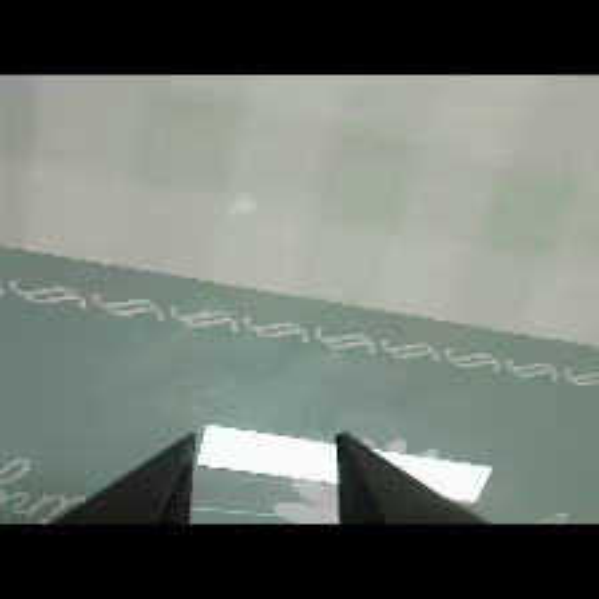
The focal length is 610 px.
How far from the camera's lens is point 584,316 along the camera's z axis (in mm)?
319

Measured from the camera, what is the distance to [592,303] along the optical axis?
0.315 meters

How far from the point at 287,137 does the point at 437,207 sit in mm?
78

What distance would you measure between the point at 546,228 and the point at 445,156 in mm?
65

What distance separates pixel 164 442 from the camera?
0.320m

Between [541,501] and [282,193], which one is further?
[541,501]

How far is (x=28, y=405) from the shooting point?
30.0 centimetres

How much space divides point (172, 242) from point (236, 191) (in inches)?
1.44

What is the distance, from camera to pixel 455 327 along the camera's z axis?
0.313 m

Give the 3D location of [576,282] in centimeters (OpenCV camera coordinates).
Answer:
(15.9, -2.6, 30.9)

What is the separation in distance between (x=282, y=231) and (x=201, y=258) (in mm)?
39

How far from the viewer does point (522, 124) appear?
272 mm

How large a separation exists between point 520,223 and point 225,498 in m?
0.209

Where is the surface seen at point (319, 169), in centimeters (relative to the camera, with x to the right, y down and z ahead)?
(2.6, -7.2, 27.0)

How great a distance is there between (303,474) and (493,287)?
0.465 ft

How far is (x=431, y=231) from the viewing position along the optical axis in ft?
0.947

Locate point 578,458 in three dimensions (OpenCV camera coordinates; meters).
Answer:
(0.187, 0.073, 0.361)

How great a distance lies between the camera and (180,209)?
270mm

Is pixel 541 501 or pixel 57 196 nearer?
pixel 57 196

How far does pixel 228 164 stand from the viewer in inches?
10.41
